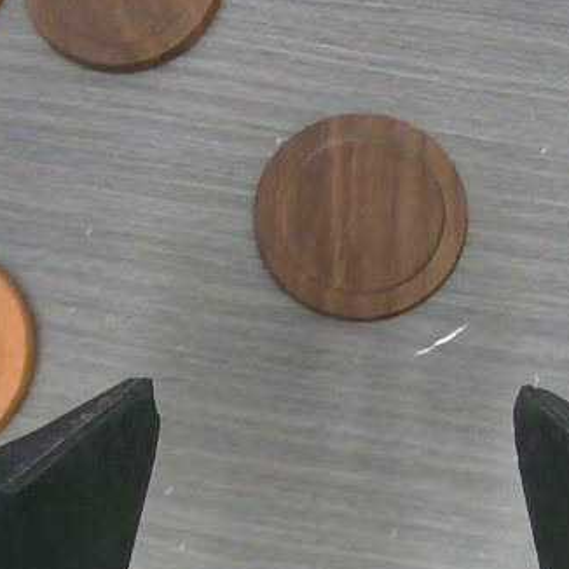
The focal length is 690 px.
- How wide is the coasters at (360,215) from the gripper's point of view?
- around 3.5 in
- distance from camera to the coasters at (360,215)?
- around 11.3 in
